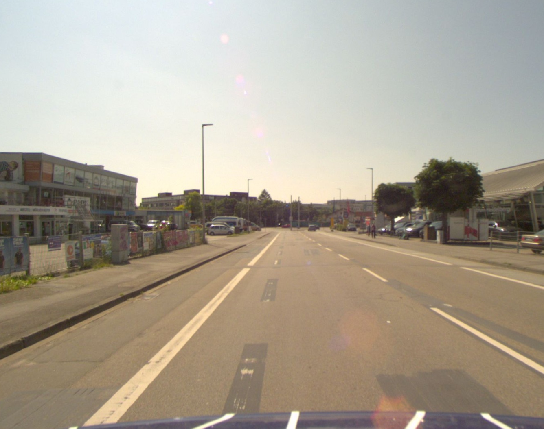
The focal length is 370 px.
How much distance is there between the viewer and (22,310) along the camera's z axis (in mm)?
7141

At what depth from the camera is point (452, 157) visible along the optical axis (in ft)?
89.2

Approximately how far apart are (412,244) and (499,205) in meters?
12.4

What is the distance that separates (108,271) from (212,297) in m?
5.53

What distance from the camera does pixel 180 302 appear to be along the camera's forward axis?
27.5 feet

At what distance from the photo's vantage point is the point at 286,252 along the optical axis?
893 inches

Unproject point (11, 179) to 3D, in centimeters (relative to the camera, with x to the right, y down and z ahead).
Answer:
(-3244, -423, 4921)

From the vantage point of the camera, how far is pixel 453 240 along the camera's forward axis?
26.7m

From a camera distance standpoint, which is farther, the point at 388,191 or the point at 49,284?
the point at 388,191

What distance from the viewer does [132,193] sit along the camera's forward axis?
7928 cm

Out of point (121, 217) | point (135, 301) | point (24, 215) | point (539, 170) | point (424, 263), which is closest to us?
point (135, 301)

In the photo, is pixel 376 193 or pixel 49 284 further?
pixel 376 193

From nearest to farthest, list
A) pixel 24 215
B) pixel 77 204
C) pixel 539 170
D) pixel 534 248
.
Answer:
pixel 534 248, pixel 539 170, pixel 24 215, pixel 77 204

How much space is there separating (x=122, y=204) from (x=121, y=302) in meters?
69.0

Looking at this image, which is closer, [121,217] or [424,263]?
[424,263]

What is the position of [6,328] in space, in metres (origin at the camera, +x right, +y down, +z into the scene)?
(-4.08, 1.78, 6.00)

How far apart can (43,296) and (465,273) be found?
1249cm

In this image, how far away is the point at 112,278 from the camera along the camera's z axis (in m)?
11.0

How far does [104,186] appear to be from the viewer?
214ft

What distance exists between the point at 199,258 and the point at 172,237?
4.52 meters

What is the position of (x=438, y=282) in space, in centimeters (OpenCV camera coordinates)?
(485, 197, 1031)

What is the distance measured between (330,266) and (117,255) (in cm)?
788

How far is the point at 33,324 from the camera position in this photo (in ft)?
20.4
